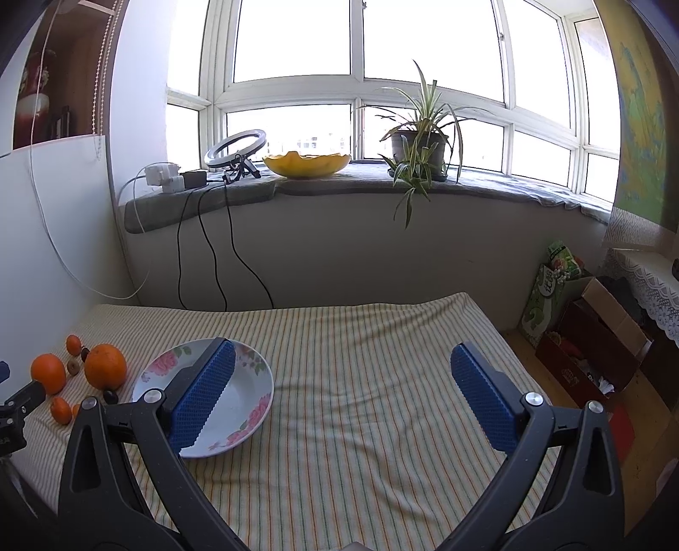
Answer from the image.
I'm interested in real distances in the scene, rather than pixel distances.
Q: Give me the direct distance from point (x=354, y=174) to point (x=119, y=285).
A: 0.690m
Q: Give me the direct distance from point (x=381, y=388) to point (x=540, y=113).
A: 1.843m
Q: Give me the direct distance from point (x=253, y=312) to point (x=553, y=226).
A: 0.804m
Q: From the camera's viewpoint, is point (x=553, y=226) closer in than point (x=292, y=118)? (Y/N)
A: Y
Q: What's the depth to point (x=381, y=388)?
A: 0.286m
